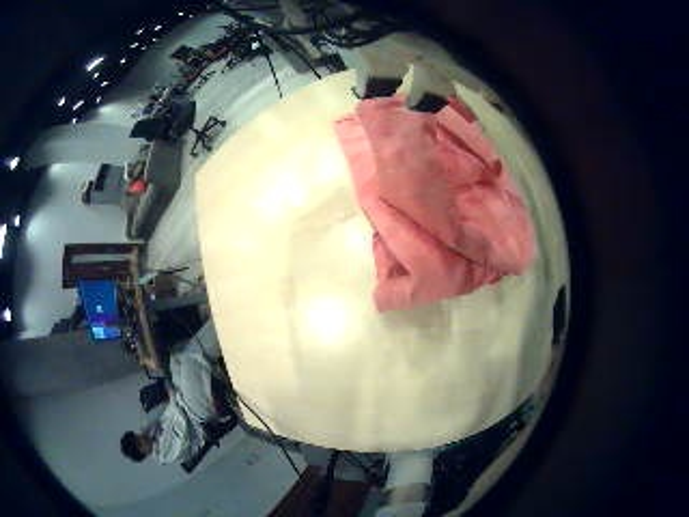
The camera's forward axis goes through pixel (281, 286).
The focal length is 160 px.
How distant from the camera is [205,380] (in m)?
0.905

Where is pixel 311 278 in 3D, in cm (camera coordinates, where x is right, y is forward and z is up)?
(4.4, 23.6, 1.1)

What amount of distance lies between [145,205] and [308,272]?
3359 millimetres

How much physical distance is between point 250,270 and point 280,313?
10.0 cm

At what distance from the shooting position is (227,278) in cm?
34.1

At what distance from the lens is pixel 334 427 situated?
22.9 centimetres

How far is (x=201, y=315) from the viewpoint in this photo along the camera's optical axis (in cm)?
186.2

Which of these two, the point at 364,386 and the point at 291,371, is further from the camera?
the point at 291,371

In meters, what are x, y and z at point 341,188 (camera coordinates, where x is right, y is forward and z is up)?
(0.084, 0.197, 0.138)

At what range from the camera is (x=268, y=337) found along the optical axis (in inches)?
11.50

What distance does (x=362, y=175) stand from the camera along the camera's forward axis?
0.148 m

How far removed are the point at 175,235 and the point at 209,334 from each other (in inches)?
80.07

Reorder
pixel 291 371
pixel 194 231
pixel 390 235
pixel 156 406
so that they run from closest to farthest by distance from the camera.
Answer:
pixel 390 235 < pixel 291 371 < pixel 156 406 < pixel 194 231

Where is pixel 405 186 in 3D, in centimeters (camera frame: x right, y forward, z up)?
(8.7, 8.2, 7.0)

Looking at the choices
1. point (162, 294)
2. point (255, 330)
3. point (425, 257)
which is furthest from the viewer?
point (162, 294)

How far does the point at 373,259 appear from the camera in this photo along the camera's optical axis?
0.186 m

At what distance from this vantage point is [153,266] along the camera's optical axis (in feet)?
9.648

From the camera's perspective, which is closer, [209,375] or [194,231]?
[209,375]

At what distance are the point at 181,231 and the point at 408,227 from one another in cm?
258.7

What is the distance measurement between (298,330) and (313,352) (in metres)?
0.043

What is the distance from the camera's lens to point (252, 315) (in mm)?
308

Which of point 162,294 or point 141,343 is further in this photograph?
point 162,294

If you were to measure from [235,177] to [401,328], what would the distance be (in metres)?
0.412
